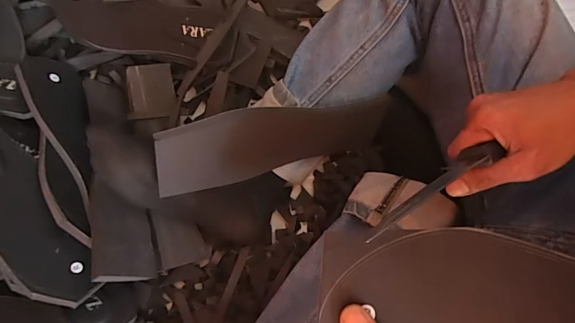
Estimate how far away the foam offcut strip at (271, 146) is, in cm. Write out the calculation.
Edge pixels: (156, 164), (388, 106)
Actual size ≈ 25.6 cm
Apparent size = √((388 − 156)² + (164 − 106)²) = 239 px
Focal length ≈ 370 px
Distance = focal length × actual size ÷ apparent size = 370 × 25.6 ÷ 239 = 39.6 cm
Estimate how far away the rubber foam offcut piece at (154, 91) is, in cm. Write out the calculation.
Edge pixels: (150, 64), (150, 118)
Actual size ≈ 7.1 cm
Apparent size = 118 − 64 = 54 px
Distance = focal length × actual size ÷ apparent size = 370 × 7.1 ÷ 54 = 48.6 cm
